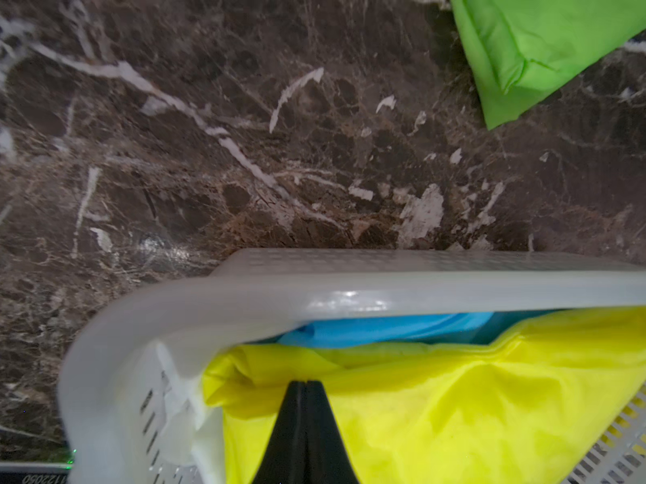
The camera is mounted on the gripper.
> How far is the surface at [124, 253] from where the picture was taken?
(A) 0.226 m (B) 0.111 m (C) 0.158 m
C
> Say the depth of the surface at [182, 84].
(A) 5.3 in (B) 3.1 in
A
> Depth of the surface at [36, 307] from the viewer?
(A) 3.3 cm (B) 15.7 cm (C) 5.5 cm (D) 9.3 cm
B
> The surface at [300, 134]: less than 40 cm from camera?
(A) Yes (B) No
A
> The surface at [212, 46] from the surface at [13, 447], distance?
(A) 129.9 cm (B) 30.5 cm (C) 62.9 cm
B
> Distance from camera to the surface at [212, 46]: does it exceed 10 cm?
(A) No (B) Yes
B
